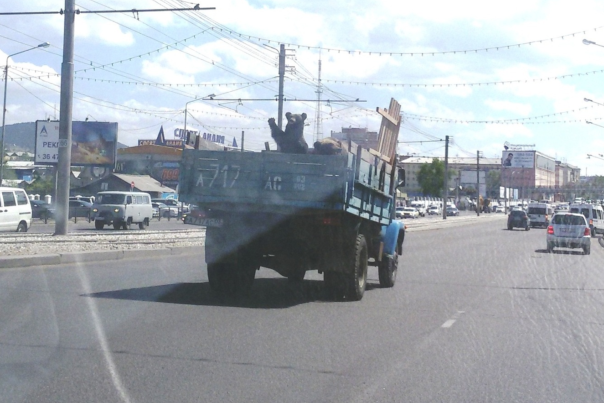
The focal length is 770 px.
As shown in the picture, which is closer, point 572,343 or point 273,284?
point 572,343

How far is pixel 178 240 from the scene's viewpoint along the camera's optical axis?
83.3 feet

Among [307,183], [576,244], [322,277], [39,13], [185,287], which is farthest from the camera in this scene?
[576,244]

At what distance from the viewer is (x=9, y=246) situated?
759 inches

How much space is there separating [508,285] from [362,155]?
237 inches

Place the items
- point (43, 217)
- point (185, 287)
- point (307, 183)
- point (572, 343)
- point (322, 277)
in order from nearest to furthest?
point (572, 343) → point (307, 183) → point (185, 287) → point (322, 277) → point (43, 217)

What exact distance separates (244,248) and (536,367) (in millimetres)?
5362

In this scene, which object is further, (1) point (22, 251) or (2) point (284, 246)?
(1) point (22, 251)

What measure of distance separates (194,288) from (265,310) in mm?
2613

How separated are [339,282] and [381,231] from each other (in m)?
2.19

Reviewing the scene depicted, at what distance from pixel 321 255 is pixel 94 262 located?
765cm

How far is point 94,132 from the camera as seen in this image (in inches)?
2477

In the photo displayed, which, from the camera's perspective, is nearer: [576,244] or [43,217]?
[576,244]

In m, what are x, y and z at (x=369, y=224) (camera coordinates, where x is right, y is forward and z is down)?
(1.18, 13.30, 0.40)

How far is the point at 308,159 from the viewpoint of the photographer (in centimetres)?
1123

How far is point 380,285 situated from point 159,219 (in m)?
39.6

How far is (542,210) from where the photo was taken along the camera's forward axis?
2385 inches

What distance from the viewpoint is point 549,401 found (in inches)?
249

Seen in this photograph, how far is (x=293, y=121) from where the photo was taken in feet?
40.4

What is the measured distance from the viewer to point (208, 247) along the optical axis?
1183cm

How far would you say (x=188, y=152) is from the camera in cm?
1181

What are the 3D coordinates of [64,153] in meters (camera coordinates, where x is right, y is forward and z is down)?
(-7.40, 23.98, -1.50)

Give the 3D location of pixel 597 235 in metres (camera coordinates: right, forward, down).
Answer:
(20.32, 52.57, 2.32)
